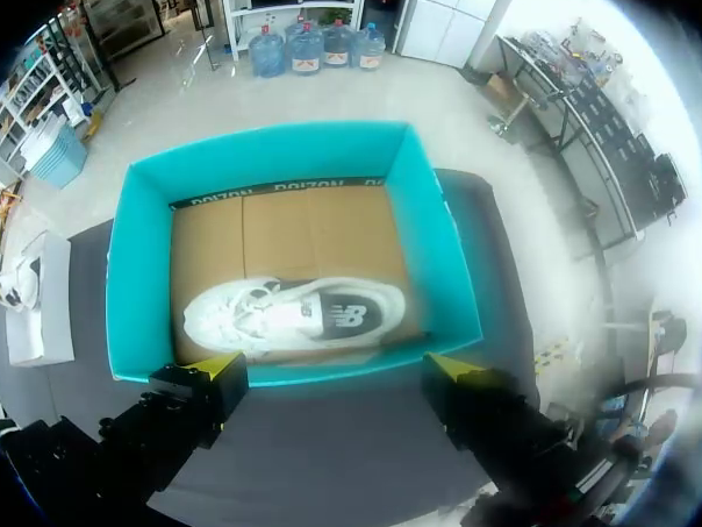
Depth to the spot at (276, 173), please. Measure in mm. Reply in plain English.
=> From the lens, the spot at (276, 173) is about 348 mm away.
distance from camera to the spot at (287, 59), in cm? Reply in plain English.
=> The estimated depth of the spot at (287, 59) from the camera is 148.0 cm.
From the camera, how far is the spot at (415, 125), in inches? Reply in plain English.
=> The z-distance from the camera to the spot at (415, 125) is 60.8 in.
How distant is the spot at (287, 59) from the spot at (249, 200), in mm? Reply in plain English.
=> Straight-line distance, the spot at (249, 200) to the spot at (287, 59): 1973 mm.
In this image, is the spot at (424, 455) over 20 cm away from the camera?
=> Yes
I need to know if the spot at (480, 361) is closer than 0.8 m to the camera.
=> Yes
